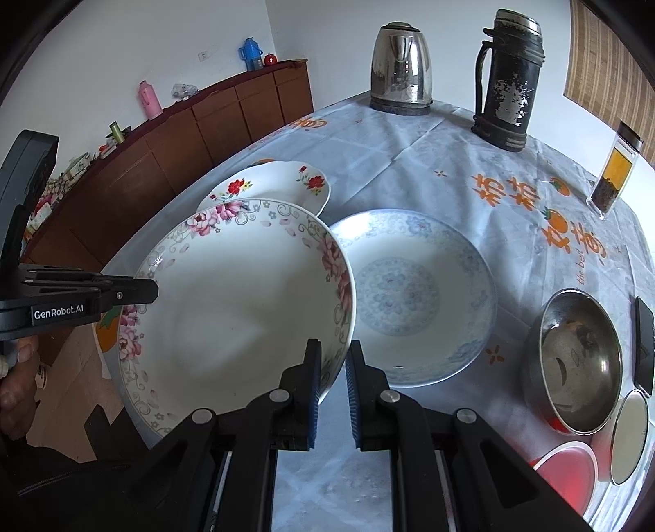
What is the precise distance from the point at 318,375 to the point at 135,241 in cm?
41.5

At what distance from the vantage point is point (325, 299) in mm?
147

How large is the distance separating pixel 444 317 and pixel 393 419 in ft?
0.534

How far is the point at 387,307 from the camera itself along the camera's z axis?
0.222 m

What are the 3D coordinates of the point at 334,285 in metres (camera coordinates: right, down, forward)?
(0.003, 0.002, 0.143)

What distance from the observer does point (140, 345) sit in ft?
0.465

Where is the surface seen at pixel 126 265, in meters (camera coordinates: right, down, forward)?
(-0.325, -0.026, 0.303)

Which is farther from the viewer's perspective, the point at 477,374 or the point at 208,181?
the point at 208,181

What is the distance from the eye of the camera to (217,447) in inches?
2.37

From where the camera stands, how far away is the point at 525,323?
0.647ft

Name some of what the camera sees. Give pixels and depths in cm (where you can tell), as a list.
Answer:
- metal bowl [577,364]
- pink-flowered plate [229,311]: 16.5 cm
- blue-patterned plate [414,299]: 22.3 cm
- dark flask [510,78]

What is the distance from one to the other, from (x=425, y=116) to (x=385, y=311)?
1.738ft

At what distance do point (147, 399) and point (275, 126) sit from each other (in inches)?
95.15

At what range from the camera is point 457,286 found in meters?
0.218

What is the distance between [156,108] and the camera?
121.2cm

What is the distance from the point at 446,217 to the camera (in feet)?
0.926

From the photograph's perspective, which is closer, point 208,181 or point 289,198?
point 289,198

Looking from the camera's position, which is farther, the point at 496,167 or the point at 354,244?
the point at 496,167
